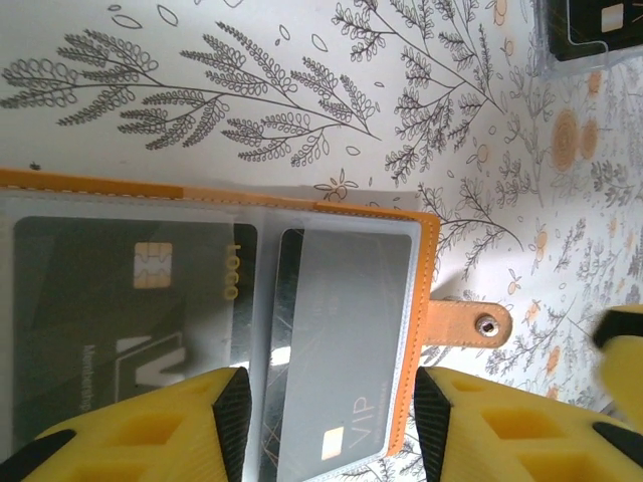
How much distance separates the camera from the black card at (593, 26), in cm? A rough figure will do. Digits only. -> 20
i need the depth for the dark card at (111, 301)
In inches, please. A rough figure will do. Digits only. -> 3
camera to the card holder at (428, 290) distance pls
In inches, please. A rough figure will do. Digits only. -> 6
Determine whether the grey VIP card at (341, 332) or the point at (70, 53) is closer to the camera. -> point at (70, 53)
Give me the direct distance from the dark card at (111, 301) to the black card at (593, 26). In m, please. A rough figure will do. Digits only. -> 0.25
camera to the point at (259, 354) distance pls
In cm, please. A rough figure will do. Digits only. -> 11
